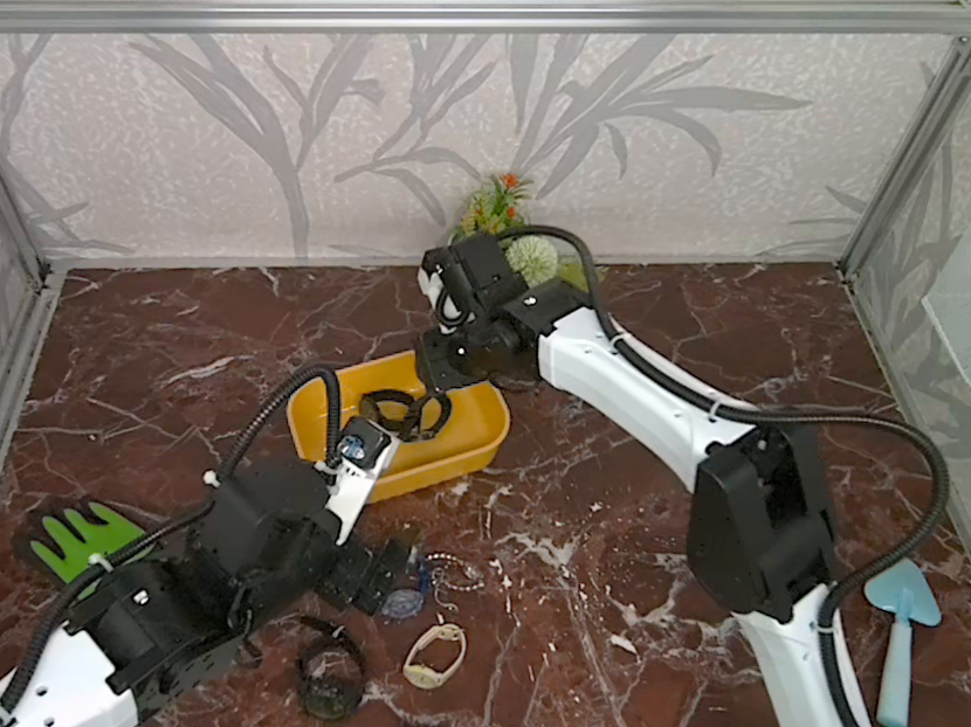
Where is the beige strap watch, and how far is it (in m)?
(440, 646), 0.883 m
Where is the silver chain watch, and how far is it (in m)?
(458, 575), 0.926 m
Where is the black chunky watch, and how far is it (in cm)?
(329, 669), 87.3 cm
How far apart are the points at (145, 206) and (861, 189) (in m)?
0.989
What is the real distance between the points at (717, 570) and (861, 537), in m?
0.473
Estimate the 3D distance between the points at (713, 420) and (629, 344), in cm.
9.2
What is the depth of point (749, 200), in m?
1.202
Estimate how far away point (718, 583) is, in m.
0.605
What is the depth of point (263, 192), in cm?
118.3
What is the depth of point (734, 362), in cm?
111.9
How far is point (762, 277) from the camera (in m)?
1.223
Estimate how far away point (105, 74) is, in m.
1.039
